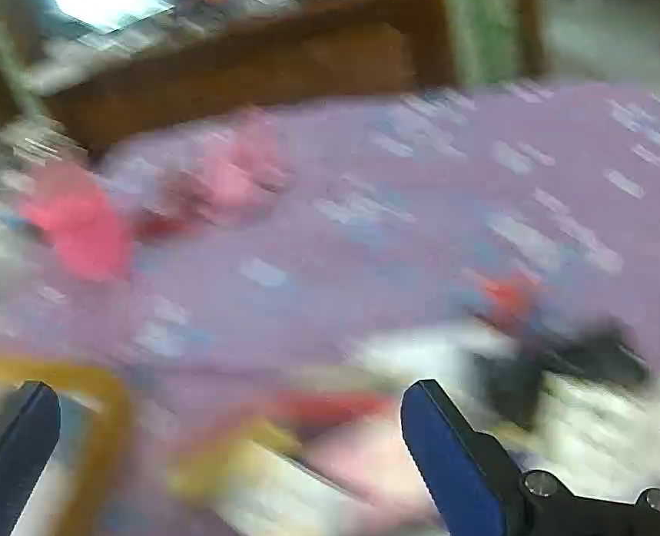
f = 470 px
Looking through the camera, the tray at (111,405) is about 12 in away.
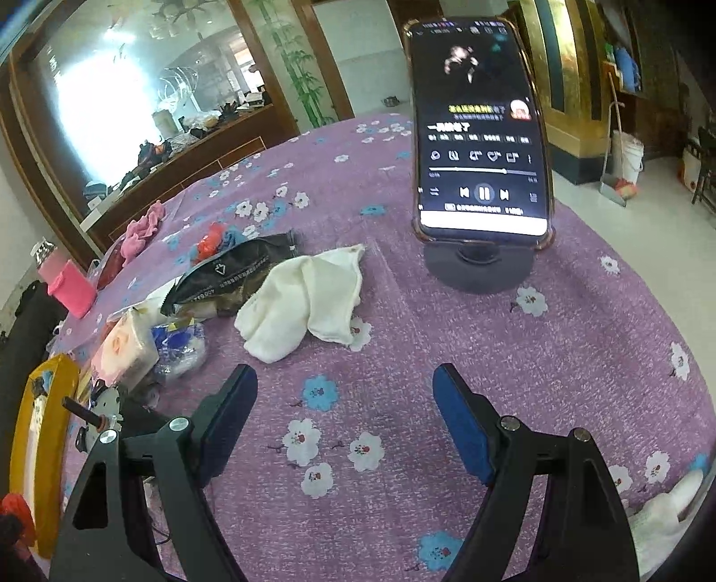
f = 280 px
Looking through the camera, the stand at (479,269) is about 7 in away.
